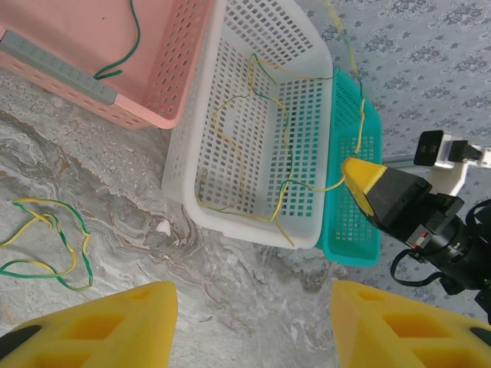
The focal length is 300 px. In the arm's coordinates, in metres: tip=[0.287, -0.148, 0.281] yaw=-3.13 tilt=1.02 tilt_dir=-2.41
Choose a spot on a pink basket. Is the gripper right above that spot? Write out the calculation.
Pink basket: pixel (89, 34)
Going straight down, the gripper lands at: (18, 252)
Offset right in the picture: about 0.038 m
Offset up in the picture: about 0.226 m
Picture right, in the arm's axes = (cos(yaw), sin(yaw)) = (cos(-3.13), sin(-3.13)) = (-1.000, -0.012)
Picture up, in the arm's axes = (-sin(yaw), cos(yaw)) = (0.012, -1.000)
Move = offset right * picture right + offset up * picture up = 0.038 * (-1.000, -0.012) + 0.226 * (0.012, -1.000) = (-0.035, -0.226) m
Goal = tip + move = (0.287, -0.148) + (-0.035, -0.226) = (0.252, -0.374) m
Length of the move = sqrt((-0.035)^2 + (-0.226)^2) = 0.229 m
Lined up (within 0.02 m)? 0.229 >= 0.02, so no
